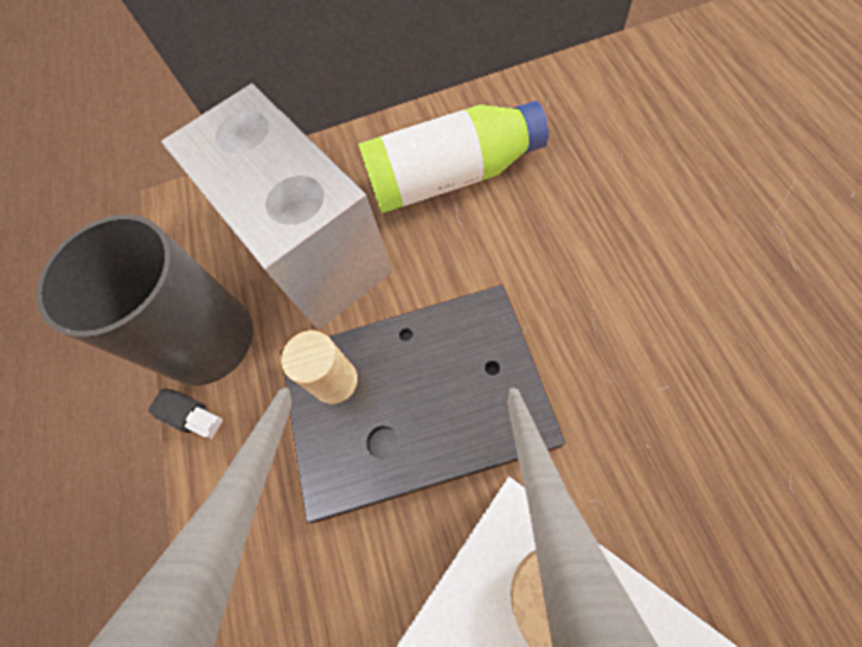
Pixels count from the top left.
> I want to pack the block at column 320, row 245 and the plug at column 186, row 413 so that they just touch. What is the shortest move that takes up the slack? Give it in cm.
~7 centimeters
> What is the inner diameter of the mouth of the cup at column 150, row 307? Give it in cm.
~6 centimeters
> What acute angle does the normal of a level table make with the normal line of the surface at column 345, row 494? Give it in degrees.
~0 degrees
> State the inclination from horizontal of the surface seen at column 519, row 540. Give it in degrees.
~0 degrees
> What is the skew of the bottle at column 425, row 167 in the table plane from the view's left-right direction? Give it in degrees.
~18 degrees
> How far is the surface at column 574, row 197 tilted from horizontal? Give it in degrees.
~0 degrees
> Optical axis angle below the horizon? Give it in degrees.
~66 degrees
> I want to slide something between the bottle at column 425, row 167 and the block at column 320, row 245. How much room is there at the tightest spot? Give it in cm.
~2 centimeters
